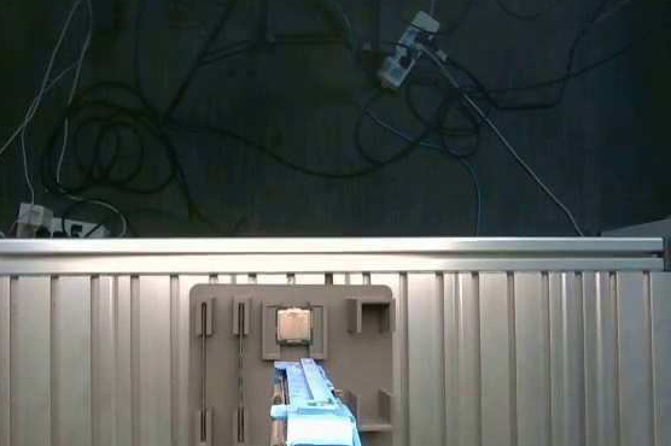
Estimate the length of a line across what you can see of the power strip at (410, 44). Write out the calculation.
Real span ≈ 23.7 cm
Edge pixels: (384, 85), (430, 16)
Apparent span = √((430 − 384)² + (85 − 16)²) = 83 px
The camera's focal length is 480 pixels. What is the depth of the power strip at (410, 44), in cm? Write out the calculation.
Depth = focal length × real span ÷ apparent span = 480 × 23.7 ÷ 83 = 137.1 cm
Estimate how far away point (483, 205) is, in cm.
132.9
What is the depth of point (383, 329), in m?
0.485
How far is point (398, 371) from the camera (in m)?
0.500
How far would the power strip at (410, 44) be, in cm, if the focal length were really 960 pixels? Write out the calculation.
Depth = focal length × real span ÷ apparent span = 960 × 23.7 ÷ 83 = 274.1 cm
